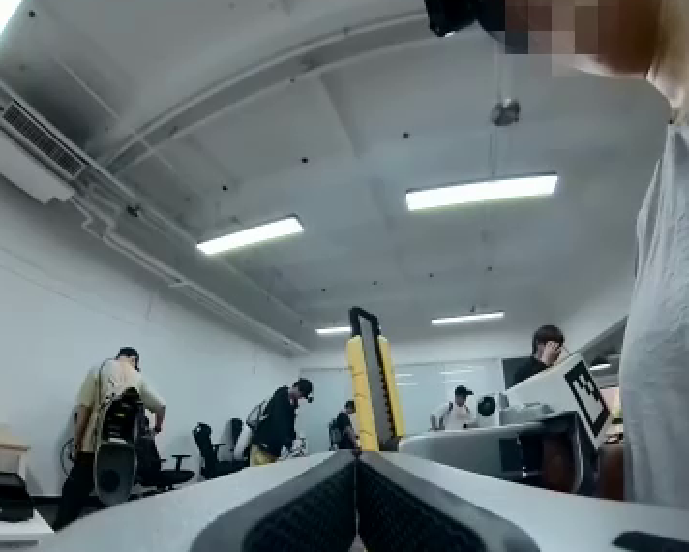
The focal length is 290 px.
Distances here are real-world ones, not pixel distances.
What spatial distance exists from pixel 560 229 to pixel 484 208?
1.278 m

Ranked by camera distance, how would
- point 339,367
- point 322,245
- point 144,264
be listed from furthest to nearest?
point 339,367
point 322,245
point 144,264

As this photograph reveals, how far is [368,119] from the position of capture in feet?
8.327

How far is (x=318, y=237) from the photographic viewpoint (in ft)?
13.053

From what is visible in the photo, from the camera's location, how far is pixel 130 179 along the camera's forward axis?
300.3 cm

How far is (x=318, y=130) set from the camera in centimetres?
264.7

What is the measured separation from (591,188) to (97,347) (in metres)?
5.979

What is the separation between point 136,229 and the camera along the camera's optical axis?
3206 mm

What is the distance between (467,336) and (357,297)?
86.61 inches

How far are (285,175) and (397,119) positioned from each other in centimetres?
128.5

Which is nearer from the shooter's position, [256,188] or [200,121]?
[200,121]

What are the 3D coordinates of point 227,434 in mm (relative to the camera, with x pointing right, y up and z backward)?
(-1901, -2484, -4070)

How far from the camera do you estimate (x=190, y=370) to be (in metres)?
3.803

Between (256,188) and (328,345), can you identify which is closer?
(256,188)

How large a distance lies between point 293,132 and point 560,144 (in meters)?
2.622

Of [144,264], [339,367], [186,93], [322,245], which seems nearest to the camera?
[186,93]

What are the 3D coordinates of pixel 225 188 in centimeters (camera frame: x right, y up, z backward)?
(-135.8, 102.1, -324.5)

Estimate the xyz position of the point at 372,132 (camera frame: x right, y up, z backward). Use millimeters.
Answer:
(253, 1348, -2656)

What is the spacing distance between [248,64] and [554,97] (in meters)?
2.519

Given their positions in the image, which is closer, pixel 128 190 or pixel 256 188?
pixel 128 190

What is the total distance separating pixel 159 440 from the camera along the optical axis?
3033mm

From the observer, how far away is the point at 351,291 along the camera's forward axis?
16.933 feet

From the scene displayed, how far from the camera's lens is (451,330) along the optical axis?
5.255 metres
